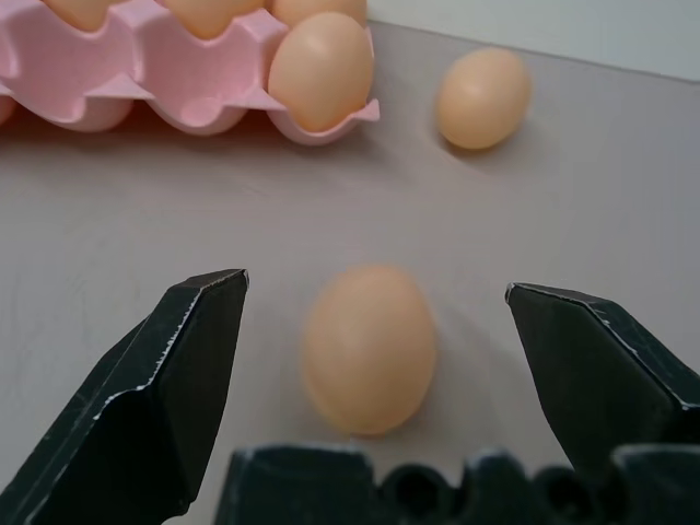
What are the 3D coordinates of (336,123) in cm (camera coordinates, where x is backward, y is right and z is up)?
(-17.3, -0.3, 5.6)

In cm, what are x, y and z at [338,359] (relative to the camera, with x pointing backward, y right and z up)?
(-11.4, -0.1, -2.6)

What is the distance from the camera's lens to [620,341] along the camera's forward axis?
0.065 meters

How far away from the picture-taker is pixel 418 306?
0.120 metres

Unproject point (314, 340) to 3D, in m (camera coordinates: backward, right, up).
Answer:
(-0.120, -0.008, -0.022)

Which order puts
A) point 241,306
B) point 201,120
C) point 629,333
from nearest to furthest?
point 629,333 < point 241,306 < point 201,120

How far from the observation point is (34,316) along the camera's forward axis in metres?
0.139

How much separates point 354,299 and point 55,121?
0.420ft

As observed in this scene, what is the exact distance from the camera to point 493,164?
19.8 cm

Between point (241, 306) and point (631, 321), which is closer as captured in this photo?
point (631, 321)

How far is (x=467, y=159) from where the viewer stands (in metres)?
0.198

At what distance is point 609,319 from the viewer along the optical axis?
7.0 cm

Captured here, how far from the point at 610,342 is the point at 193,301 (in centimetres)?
6.7

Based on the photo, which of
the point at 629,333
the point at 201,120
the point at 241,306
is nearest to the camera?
the point at 629,333

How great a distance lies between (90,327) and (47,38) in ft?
0.381

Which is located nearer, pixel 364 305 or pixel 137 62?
pixel 364 305

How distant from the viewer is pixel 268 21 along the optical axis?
179 millimetres

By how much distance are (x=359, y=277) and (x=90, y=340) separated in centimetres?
8.8

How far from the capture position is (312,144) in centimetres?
18.4

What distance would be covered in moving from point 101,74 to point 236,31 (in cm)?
5.6

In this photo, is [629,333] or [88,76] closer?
[629,333]

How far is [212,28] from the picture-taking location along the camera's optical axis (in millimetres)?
177

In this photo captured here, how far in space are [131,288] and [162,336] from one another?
0.096 meters
